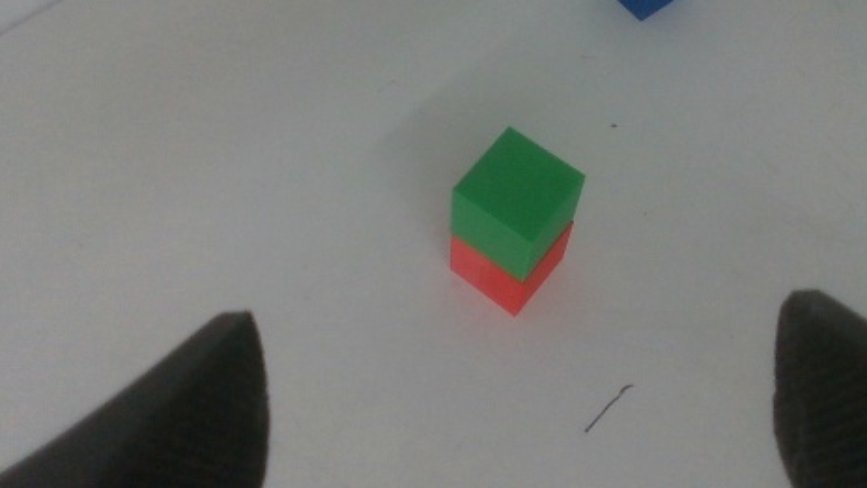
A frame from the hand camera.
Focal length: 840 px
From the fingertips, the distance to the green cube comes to 30.9 cm.
